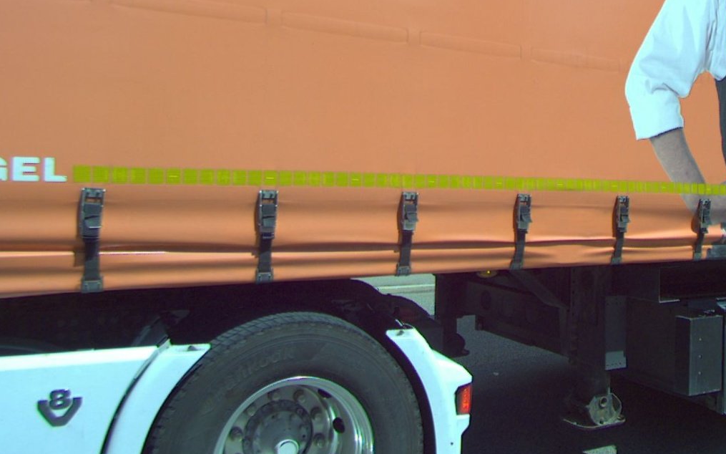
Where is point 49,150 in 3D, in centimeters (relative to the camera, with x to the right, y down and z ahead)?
(-92, -22, 219)

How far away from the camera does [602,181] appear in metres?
3.11

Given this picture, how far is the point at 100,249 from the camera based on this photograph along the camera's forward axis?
90.5 inches

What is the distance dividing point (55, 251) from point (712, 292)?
11.9 feet

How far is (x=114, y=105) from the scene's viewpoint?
2246mm

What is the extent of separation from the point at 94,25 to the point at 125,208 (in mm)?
545

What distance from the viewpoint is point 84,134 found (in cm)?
223

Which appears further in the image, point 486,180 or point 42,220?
point 486,180

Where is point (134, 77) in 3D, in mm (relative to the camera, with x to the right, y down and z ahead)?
(-701, -451, 2259)

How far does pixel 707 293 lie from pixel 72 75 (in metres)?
3.65

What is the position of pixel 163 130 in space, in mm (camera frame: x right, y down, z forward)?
(-626, -299, 2305)

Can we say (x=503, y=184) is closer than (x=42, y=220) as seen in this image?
No

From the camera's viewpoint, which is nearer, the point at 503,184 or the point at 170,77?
the point at 170,77

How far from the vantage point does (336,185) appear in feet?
8.18

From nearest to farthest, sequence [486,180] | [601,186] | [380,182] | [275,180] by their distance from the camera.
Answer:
[275,180] → [380,182] → [486,180] → [601,186]

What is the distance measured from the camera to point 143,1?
226cm

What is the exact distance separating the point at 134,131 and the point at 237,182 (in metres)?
0.35

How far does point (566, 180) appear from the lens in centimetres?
301

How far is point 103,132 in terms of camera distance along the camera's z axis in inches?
88.6

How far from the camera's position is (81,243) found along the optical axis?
225 cm

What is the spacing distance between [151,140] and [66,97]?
0.87 ft

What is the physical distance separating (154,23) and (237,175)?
55 centimetres

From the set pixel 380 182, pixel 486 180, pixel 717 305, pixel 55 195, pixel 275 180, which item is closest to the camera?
pixel 55 195
